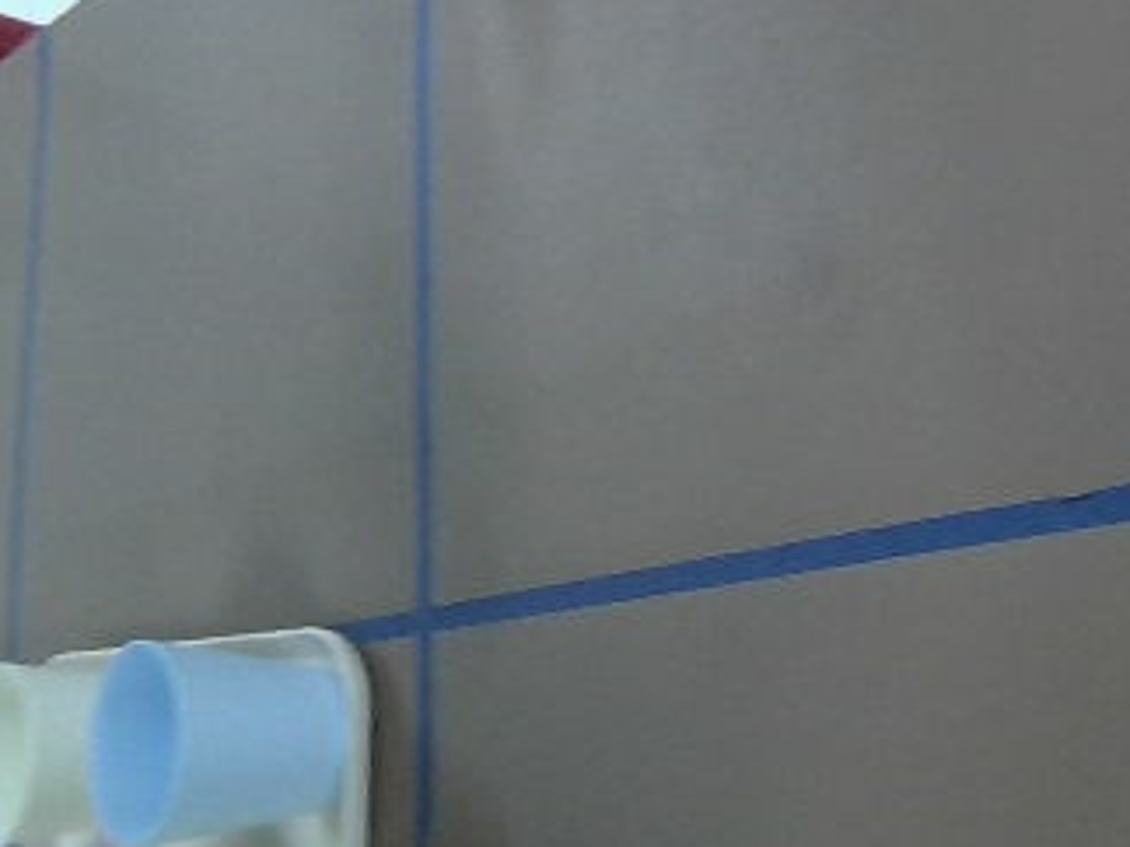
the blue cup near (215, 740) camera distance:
587 mm
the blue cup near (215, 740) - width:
65 mm
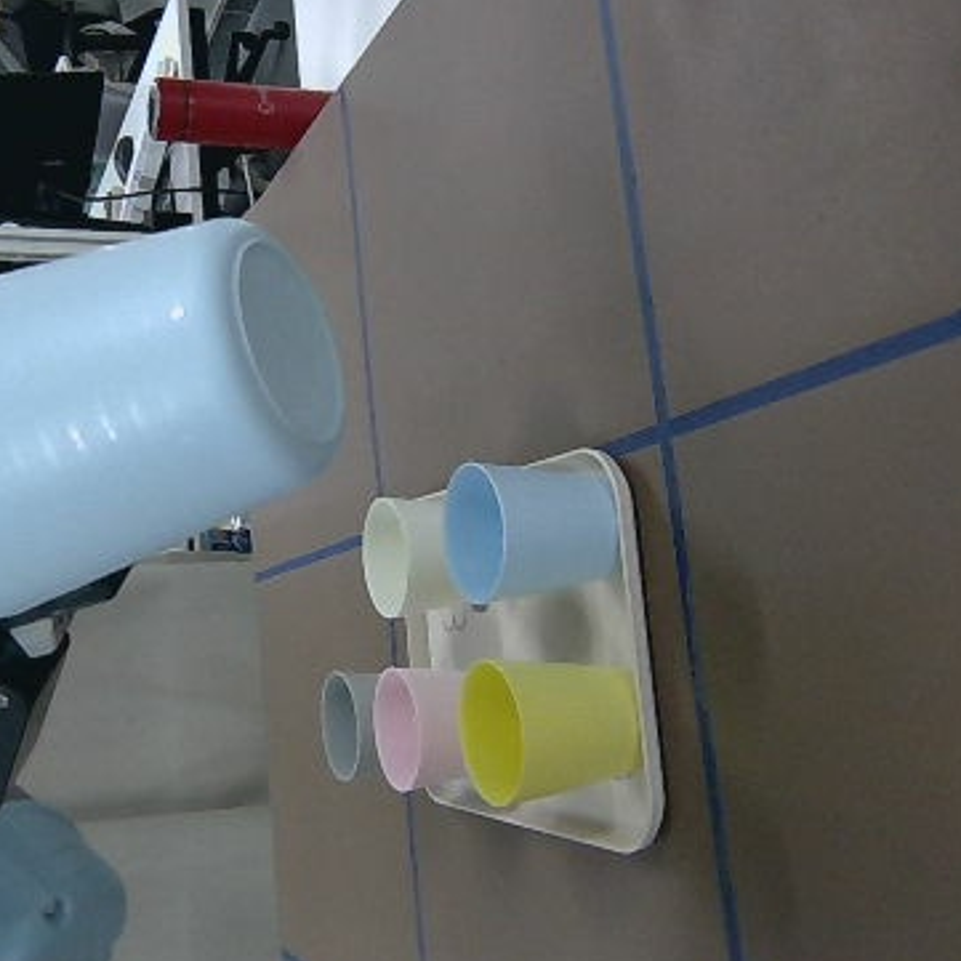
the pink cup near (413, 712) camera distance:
769 mm
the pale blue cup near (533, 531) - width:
67 mm
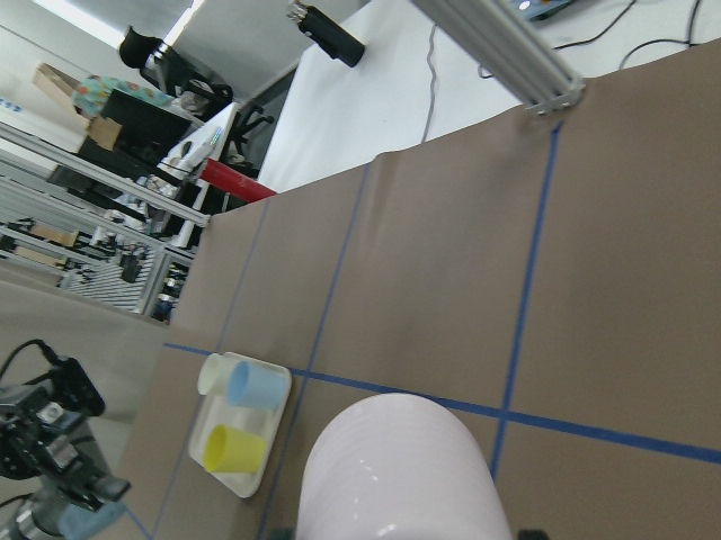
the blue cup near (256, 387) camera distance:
837 mm
